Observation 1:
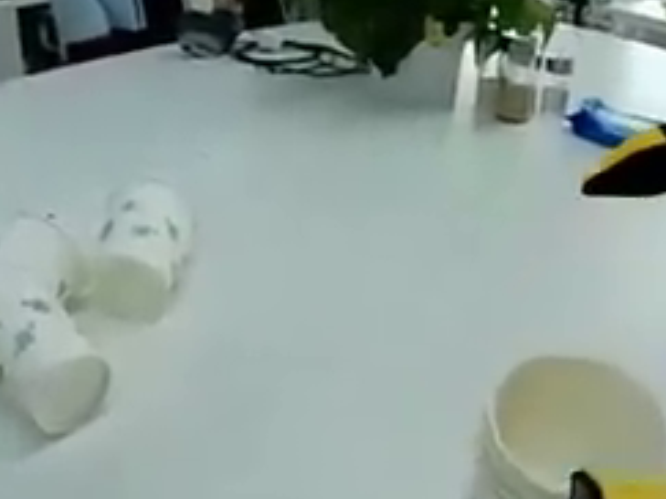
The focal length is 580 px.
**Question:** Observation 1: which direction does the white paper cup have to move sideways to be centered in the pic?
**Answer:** right

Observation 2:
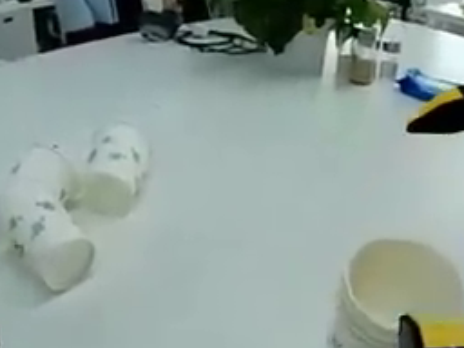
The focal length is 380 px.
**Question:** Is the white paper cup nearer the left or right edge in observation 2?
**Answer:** left

